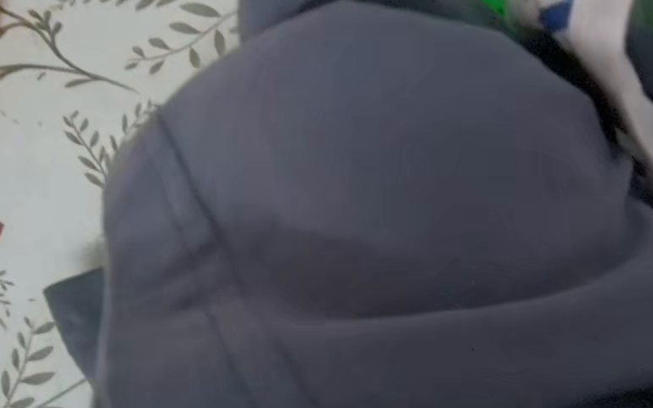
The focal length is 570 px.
### Camera-to-surface at column 532, row 164 range?
[A] 2.3 inches
[B] 4.0 inches
[C] 7.0 inches
[D] 1.3 inches
B

### How much more depth does the surface at column 95, row 138 have than the surface at column 358, row 136?
[A] 5.9 inches
[B] 10.7 inches
[C] 19.3 inches
A

### How far is the surface at column 532, row 164 located from the surface at column 80, row 373?
[A] 7.7 inches
[B] 12.3 inches
A

### Does the surface at column 329, row 154 lie farther from the camera than the surface at column 80, row 373?
[A] Yes
[B] No
B

### Depth to the surface at column 87, row 47, please.
[A] 20.8 inches
[B] 10.6 inches
[C] 5.4 inches
B

### Range to the surface at column 170, row 36?
[A] 10.3 inches
[B] 24.5 inches
[C] 15.9 inches
A

### how far is the surface at column 170, row 36 from the surface at column 358, row 136 in real life
[A] 1.6 inches
[B] 6.7 inches
[C] 3.2 inches
B

